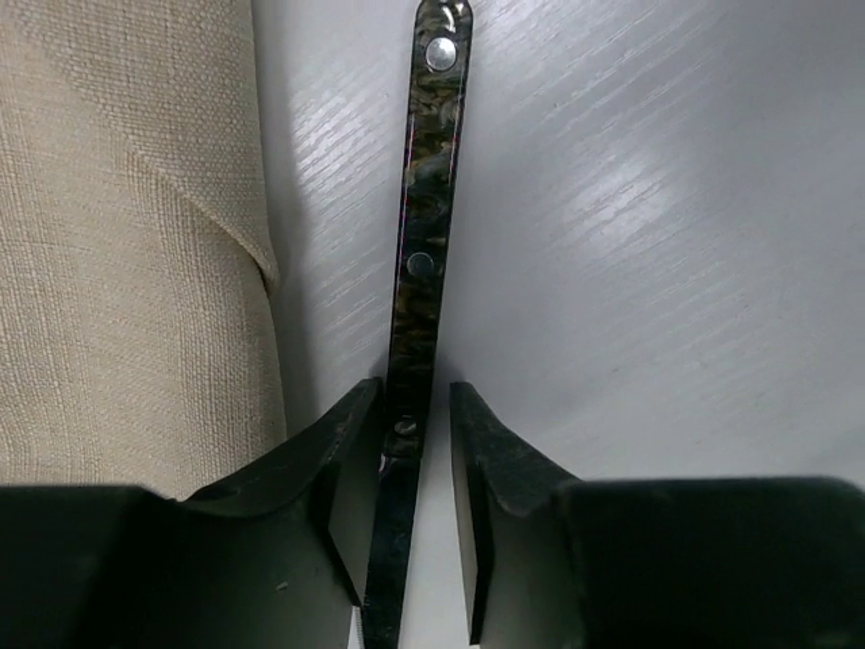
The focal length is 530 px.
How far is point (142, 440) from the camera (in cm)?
13.4
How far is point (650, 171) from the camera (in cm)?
12.5
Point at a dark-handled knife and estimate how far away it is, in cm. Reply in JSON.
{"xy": [421, 245], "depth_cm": 12.8}
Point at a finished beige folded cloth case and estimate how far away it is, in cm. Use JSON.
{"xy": [123, 245], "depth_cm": 11.5}
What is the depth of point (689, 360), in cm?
14.4
